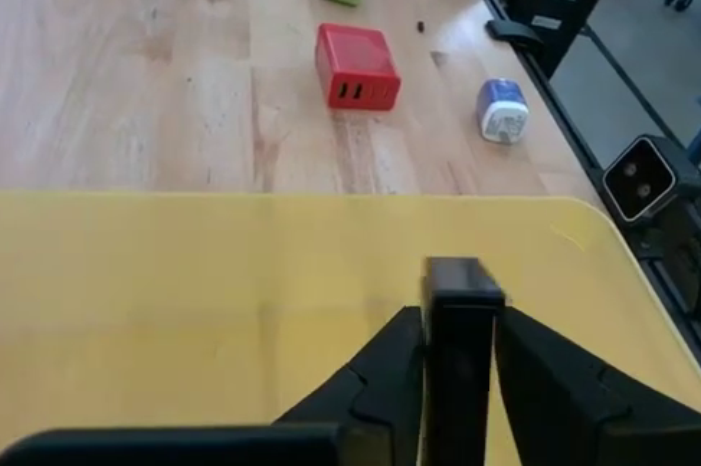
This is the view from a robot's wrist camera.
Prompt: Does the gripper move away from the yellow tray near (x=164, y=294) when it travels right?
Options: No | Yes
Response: Yes

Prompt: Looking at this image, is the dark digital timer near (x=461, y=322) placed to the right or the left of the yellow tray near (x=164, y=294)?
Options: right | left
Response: right

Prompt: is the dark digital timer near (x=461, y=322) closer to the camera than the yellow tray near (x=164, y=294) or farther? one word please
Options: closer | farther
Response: closer

